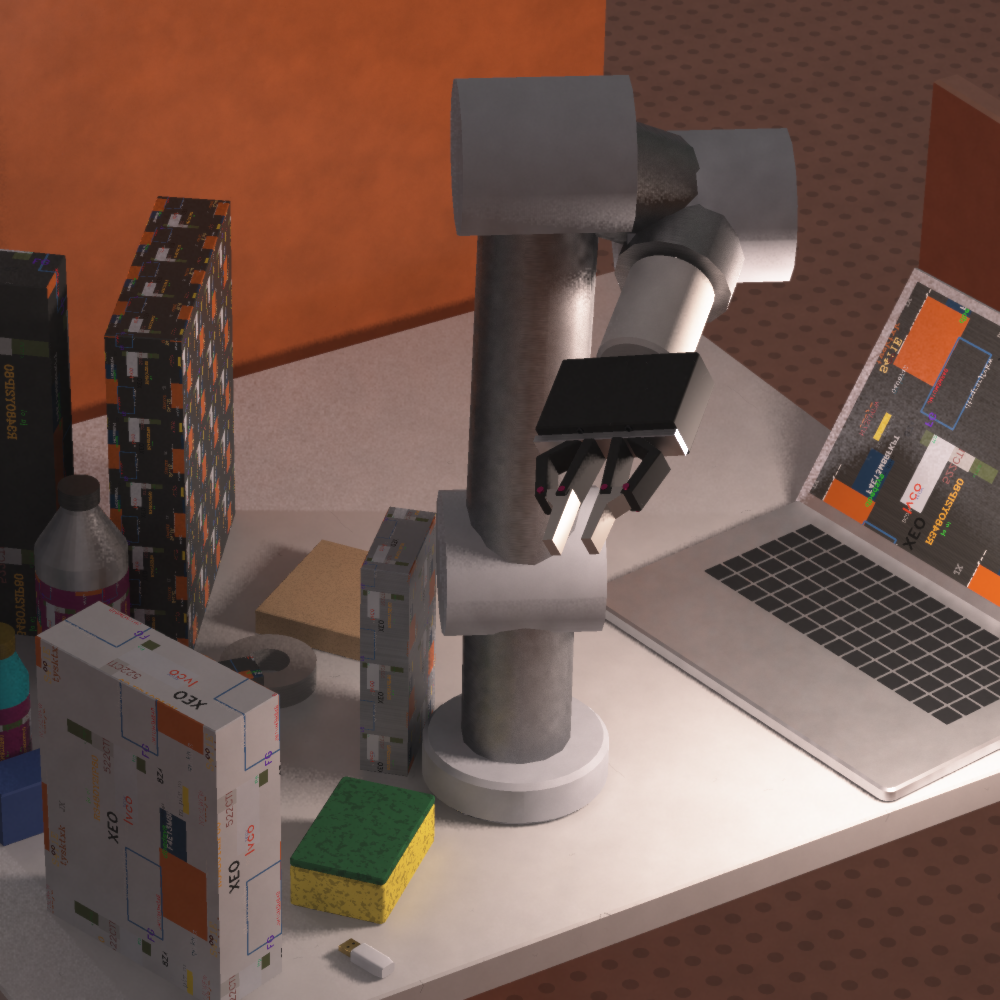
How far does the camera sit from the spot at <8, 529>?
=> Its depth is about 3.12 metres.
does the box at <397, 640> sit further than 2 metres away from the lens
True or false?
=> True
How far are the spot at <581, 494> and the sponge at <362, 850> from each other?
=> It's about 0.38 metres.
